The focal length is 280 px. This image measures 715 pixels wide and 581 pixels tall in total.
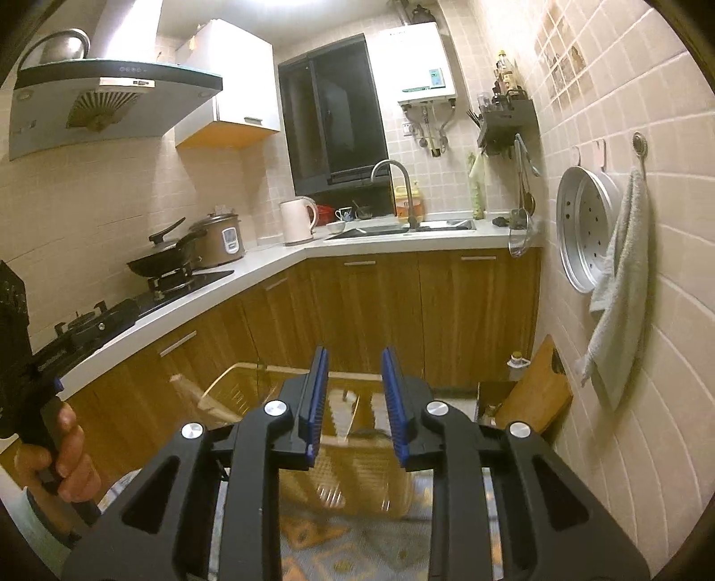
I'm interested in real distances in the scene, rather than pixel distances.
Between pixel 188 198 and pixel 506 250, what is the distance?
1532mm

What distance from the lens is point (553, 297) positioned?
0.78 m

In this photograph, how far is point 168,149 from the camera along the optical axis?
1035 millimetres

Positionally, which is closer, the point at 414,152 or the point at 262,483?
the point at 262,483

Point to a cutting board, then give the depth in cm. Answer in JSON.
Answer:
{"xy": [536, 389], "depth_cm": 73.1}

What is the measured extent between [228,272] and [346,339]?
2.209 ft

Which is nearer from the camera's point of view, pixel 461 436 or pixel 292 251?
pixel 461 436

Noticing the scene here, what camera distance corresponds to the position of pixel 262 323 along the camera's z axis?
100.1 centimetres

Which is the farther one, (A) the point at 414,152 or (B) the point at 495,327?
(A) the point at 414,152

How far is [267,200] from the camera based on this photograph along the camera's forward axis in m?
1.61

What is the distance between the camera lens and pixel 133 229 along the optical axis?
0.92m

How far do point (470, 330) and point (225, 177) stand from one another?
1.59 metres

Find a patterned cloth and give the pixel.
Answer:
(322, 541)

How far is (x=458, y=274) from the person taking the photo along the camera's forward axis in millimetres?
1052

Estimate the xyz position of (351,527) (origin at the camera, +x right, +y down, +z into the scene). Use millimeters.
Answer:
(-5, 239, 202)

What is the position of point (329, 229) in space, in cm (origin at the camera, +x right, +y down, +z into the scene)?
(-16.2, -36.7, 159.2)

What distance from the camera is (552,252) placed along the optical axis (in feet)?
2.50

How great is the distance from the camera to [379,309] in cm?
123.9

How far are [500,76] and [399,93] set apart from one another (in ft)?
2.17
